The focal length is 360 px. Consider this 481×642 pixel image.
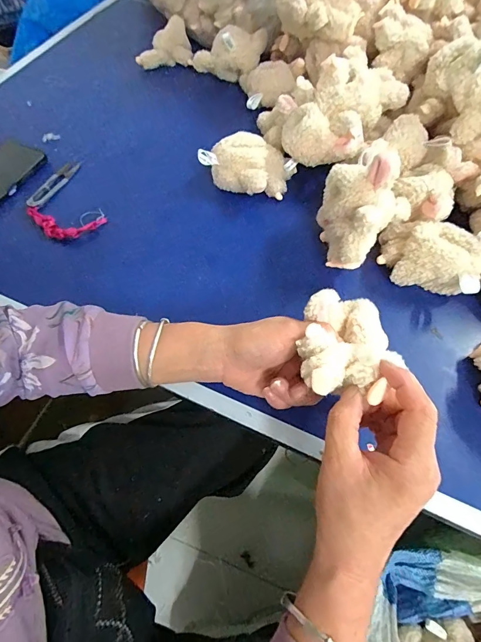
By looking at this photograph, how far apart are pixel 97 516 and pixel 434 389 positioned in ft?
1.327

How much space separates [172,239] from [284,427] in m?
0.284

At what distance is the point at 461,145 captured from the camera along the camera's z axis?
42.8 centimetres

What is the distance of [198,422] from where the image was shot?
1.419 feet

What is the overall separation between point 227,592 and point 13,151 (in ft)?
2.868

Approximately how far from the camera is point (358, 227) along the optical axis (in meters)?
0.380

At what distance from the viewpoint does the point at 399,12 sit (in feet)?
1.585

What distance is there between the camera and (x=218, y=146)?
0.477 m

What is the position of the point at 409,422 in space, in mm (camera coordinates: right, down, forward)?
(110, 66, 233)

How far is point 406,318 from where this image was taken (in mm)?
417

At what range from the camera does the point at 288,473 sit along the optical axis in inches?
31.99

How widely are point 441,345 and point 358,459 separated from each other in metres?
0.222

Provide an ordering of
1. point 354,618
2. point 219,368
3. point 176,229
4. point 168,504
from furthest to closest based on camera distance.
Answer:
point 176,229 > point 168,504 > point 219,368 > point 354,618

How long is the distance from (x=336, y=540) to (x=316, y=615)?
0.051 metres

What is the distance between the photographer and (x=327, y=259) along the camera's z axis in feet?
1.446

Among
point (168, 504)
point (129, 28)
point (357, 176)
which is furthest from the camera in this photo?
point (129, 28)

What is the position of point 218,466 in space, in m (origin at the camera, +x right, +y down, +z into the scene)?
(-0.027, 0.181, 0.444)

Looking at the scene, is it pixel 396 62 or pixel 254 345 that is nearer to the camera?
pixel 254 345

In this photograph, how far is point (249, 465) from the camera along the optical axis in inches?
18.02

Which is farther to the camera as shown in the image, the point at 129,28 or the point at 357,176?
the point at 129,28

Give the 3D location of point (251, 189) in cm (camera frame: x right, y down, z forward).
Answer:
(1.4, -17.2, 46.6)

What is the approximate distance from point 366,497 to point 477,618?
1.868ft

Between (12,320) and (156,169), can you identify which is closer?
(12,320)
